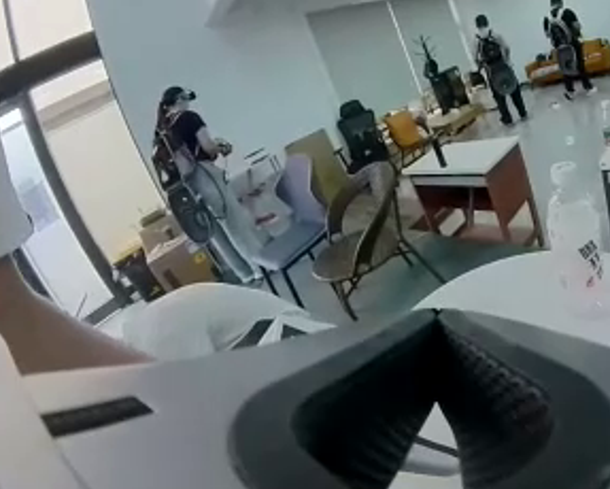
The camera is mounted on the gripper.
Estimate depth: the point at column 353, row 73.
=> It's 4229 mm away.
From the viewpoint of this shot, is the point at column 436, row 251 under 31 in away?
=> no
